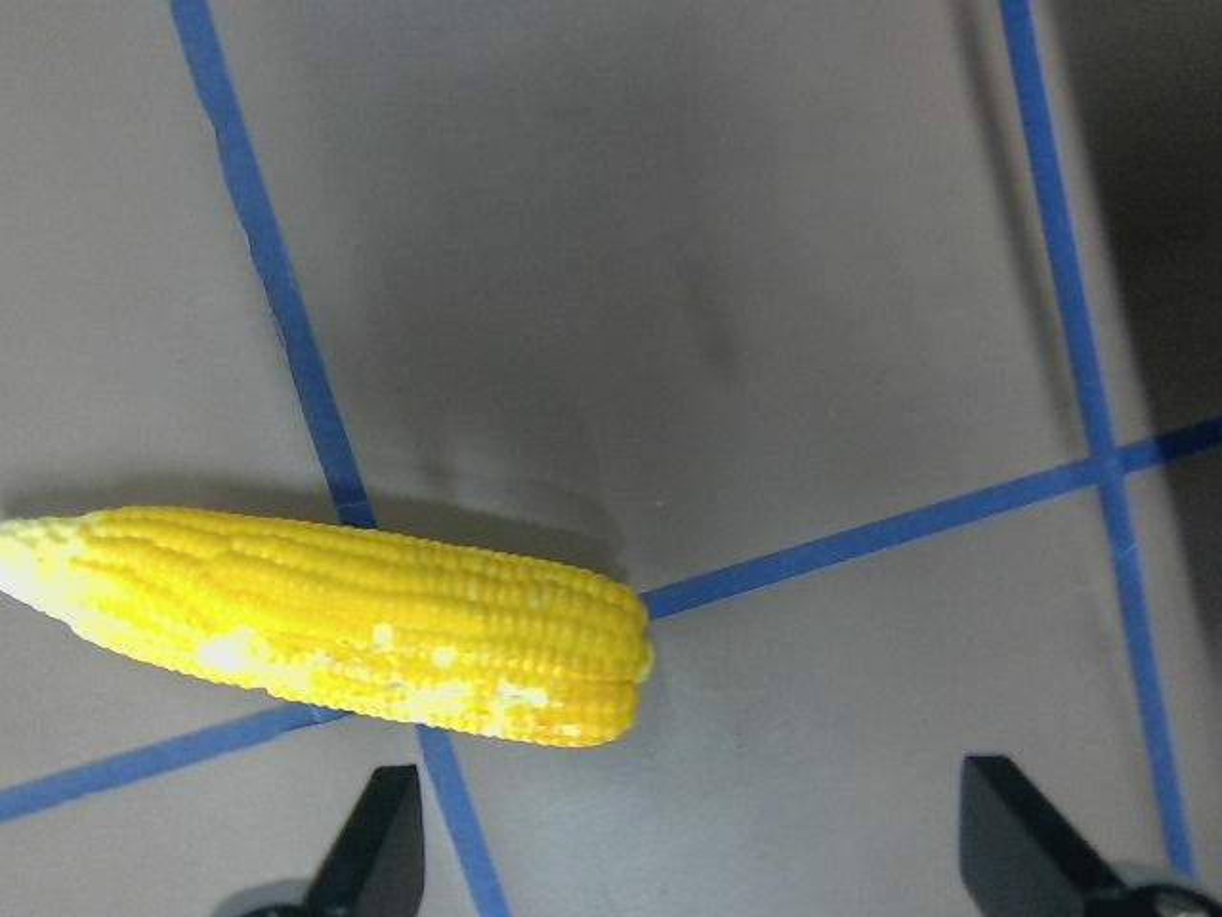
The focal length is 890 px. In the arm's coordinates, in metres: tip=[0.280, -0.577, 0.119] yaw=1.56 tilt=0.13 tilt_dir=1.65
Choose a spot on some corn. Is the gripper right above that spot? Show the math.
Corn: pixel (388, 625)
Spot straight below the gripper: (624, 638)
Offset right in the image ≈ -0.063 m
Offset up in the image ≈ 0.008 m
Image right, in the arm's axes = (cos(yaw), sin(yaw)) = (cos(1.56), sin(1.56)) = (0.011, 1.000)
Image up, in the arm's axes = (-sin(yaw), cos(yaw)) = (-1.000, 0.011)
Move = offset right × image right + offset up × image up = -0.063 × (0.011, 1.000) + 0.008 × (-1.000, 0.011) = (-0.009, -0.063) m
New position = tip + move = (0.280, -0.577) + (-0.009, -0.063) = (0.271, -0.640) m
Length of the move = √((-0.009)² + (-0.063)²) = 0.064 m
Lined up (within 0.02 m)? 0.064 ≥ 0.02, so no
